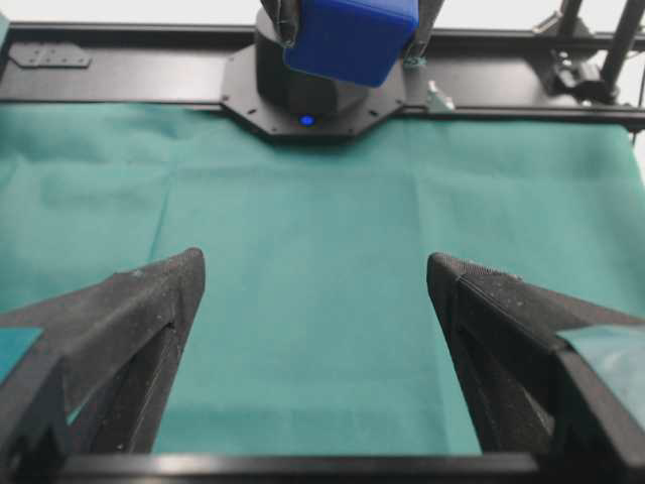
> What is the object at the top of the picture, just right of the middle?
It is a blue, box-shaped block.
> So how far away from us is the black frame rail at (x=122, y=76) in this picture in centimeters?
74.9
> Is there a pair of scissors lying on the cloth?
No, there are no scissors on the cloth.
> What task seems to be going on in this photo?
A robot arm at the far side of the table seems to be holding or moving something over the cloth.
